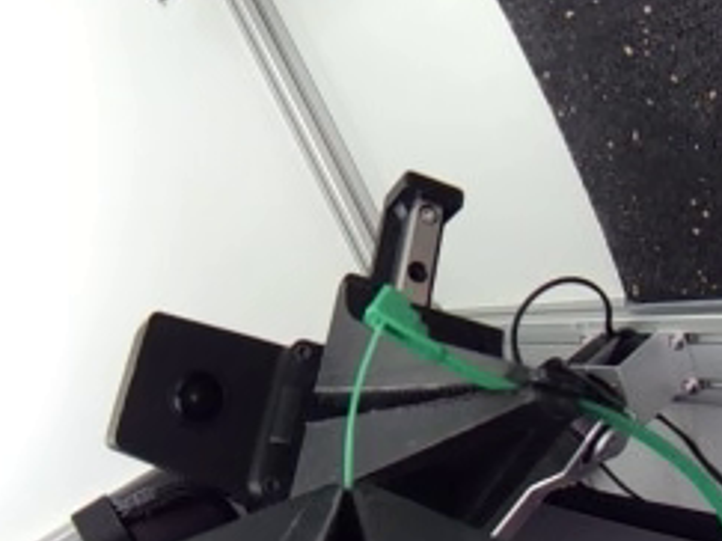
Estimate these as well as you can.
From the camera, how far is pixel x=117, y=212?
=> That's 74.0 centimetres.
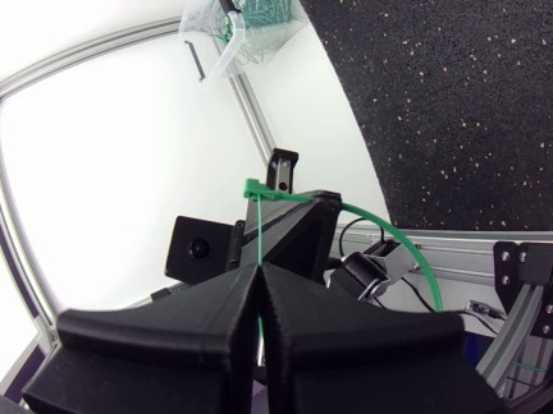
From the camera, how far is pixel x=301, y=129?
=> That's 67.3 centimetres.
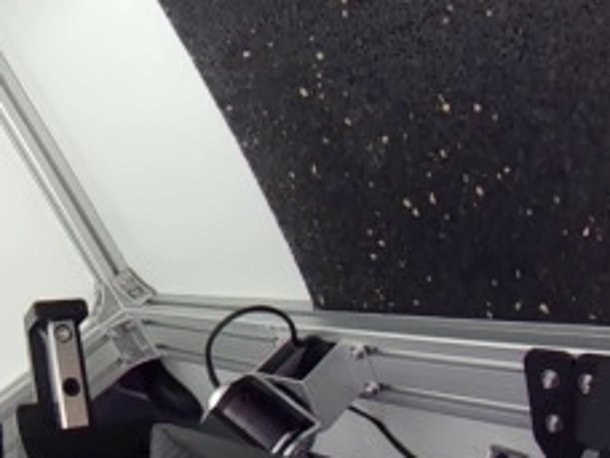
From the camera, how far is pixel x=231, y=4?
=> That's 42.4 centimetres.
